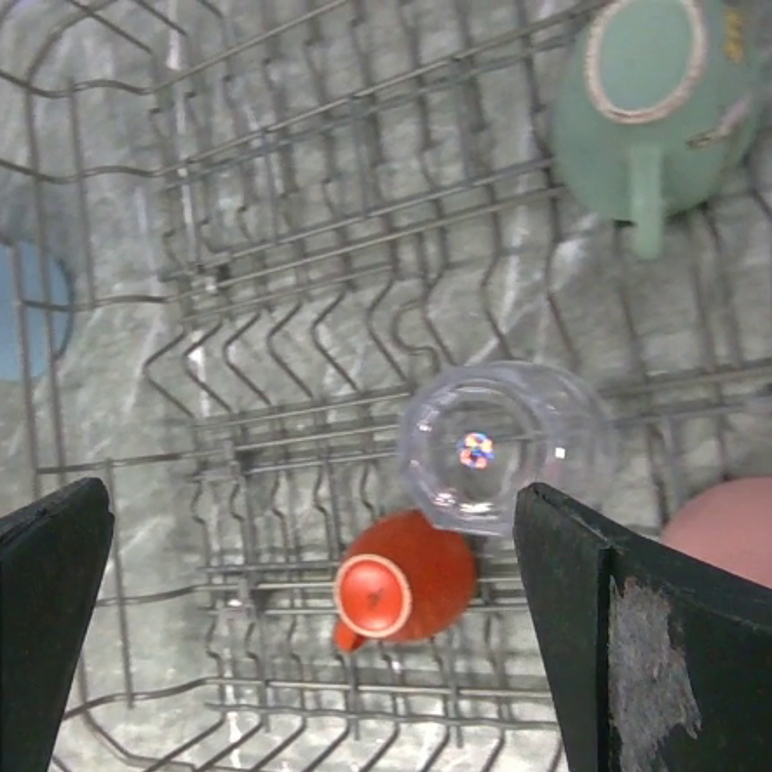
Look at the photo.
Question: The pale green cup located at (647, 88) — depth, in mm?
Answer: The pale green cup located at (647, 88) sits about 254 millimeters away.

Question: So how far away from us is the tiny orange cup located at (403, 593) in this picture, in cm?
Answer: It's about 30.4 centimeters away.

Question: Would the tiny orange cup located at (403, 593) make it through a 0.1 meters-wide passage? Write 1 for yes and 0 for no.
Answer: 1

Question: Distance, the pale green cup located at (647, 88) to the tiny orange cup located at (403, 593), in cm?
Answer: About 22.5 centimeters apart.

